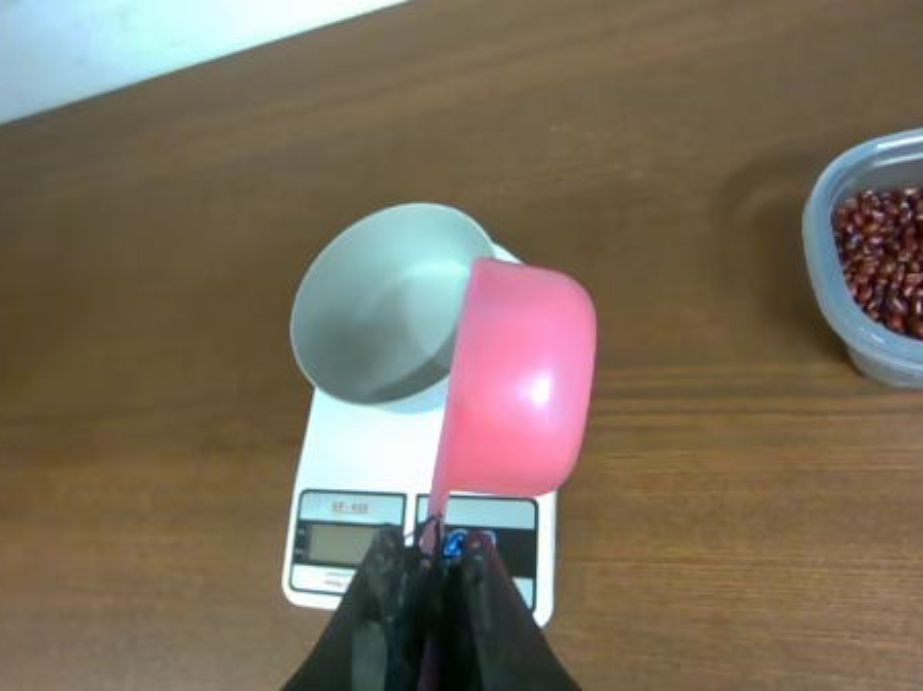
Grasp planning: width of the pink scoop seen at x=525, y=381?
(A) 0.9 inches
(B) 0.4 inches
A

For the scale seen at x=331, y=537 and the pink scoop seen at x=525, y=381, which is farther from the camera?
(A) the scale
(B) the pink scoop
A

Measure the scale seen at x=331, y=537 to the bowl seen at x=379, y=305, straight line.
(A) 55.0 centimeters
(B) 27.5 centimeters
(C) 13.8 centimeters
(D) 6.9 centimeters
C

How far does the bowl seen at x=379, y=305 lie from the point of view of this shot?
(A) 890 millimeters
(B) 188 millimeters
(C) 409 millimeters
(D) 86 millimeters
C

